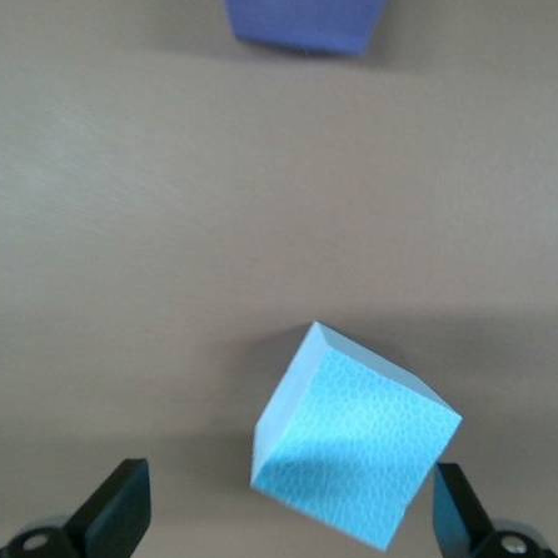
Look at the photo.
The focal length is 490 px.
the blue block seen at <313, 23> relative to gripper (inches; positive means right and up and forward) = (+0.2, +6.4, +1.8)
